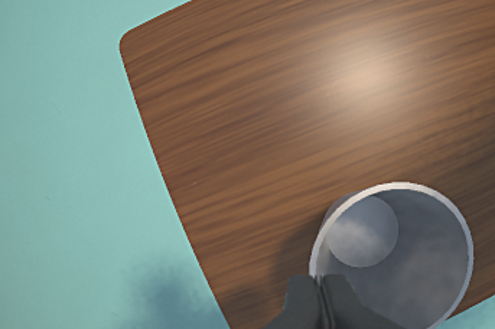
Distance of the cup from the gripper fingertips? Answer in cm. About 15.1cm.
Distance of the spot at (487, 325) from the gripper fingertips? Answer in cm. About 24.2cm.
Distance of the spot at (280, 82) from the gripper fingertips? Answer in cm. About 17.9cm.
